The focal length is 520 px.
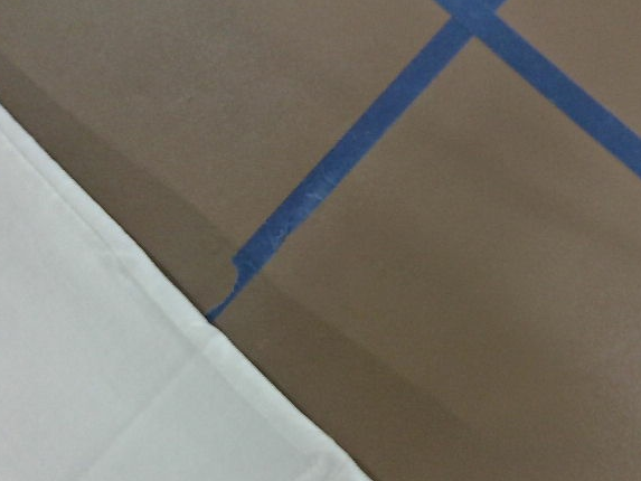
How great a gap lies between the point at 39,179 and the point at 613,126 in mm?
202

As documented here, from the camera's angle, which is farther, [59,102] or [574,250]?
[59,102]

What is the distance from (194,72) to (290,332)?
0.326 ft

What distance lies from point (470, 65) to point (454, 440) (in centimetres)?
12.8

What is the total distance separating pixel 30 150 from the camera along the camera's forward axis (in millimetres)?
190

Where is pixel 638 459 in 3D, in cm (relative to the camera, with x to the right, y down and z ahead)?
(10.4, 7.2, 16.7)

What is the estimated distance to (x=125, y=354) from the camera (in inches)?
7.19

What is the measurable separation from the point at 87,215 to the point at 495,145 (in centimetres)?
14.5

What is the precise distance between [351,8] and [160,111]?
0.077 meters

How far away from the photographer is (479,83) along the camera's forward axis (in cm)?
17.8

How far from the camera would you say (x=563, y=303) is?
171mm

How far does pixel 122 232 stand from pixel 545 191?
148mm

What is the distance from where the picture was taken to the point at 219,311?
182 millimetres

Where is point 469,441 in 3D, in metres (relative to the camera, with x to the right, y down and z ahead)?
(0.050, 0.067, 0.172)

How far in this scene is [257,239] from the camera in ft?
0.597

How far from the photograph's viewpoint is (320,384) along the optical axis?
0.177 metres

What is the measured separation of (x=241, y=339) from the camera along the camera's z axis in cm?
18.1

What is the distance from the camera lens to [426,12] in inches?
7.12

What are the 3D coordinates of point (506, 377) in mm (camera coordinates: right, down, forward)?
(62, 46, 172)
